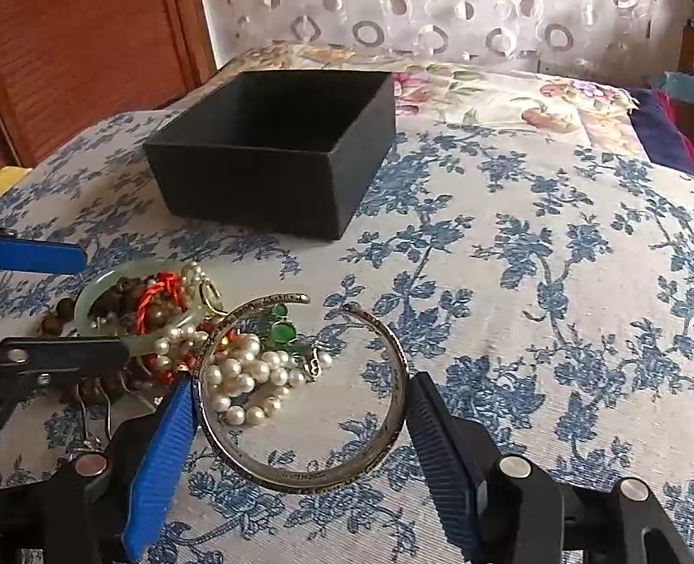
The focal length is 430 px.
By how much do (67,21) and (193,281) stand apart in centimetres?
105.1

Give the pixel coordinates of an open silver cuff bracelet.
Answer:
(312, 460)

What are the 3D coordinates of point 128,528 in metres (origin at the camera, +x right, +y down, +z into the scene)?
(-0.036, 0.043, 0.058)

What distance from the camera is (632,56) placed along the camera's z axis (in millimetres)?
1502

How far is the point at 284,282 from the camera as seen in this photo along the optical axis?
0.22 m

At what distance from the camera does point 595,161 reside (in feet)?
0.94

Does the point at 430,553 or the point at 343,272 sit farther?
the point at 343,272

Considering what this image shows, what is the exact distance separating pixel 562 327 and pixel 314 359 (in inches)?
4.68

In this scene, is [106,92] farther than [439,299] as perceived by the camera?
Yes

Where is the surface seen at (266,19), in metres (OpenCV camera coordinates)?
(-0.396, -1.399, 1.954)

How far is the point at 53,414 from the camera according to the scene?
0.559ft

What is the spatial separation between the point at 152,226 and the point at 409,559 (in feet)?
0.82

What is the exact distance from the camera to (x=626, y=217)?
0.24m

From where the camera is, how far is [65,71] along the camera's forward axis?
2.656 feet

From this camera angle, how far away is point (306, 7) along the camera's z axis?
6.109 ft

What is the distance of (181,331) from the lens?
0.575ft

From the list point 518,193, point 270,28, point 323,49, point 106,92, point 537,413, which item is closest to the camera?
point 537,413

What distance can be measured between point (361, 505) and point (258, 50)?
1562 millimetres
